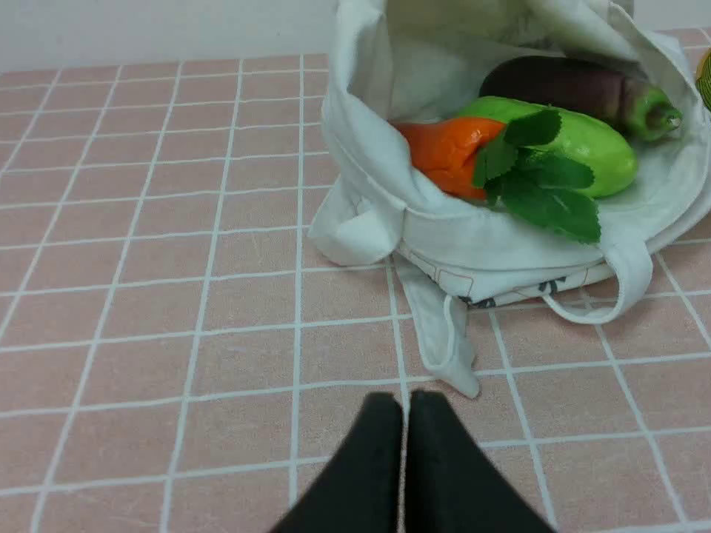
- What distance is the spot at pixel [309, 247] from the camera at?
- Roughly 0.360 m.
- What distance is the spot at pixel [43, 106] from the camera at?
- Roughly 0.484 m.
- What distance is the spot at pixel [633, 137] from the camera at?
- Roughly 0.341 m.
